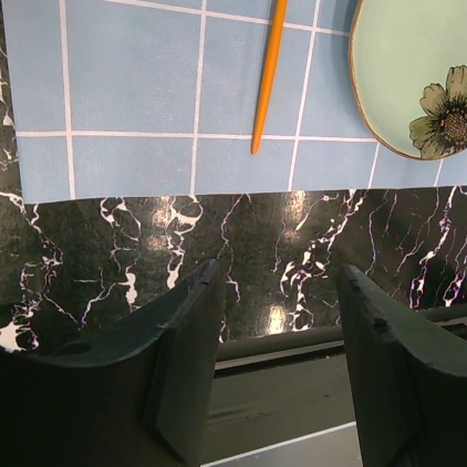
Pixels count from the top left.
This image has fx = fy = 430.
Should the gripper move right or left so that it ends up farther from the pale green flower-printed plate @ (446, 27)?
Left
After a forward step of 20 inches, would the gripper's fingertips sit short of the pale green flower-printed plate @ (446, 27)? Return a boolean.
False
